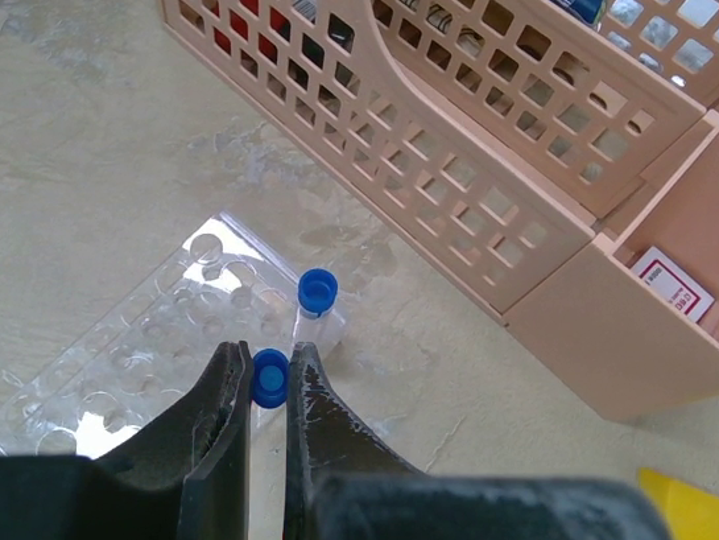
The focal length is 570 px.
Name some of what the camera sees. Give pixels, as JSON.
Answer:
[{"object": "thin clear blue-capped tube", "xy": [268, 375]}, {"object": "clear plastic well rack", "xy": [132, 361]}]

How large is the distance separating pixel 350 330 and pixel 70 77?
20.8 cm

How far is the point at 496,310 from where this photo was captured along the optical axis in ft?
0.904

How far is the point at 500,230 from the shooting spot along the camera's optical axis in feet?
0.766

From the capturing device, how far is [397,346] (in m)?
0.268

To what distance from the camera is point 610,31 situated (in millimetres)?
319

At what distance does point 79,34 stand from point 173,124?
0.085m

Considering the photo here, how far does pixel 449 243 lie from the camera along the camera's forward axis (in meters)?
0.268

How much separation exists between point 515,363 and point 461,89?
0.479 feet

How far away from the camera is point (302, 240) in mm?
281

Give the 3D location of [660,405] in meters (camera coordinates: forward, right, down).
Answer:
(0.236, 0.118, 0.054)

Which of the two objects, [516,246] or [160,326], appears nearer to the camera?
[516,246]

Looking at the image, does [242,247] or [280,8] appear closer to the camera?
[280,8]

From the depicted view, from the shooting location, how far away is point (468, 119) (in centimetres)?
31.6

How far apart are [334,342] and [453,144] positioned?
10.3 cm

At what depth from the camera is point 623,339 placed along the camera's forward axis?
0.731 feet

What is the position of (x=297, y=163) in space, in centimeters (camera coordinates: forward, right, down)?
(29.8, -3.3, -5.7)
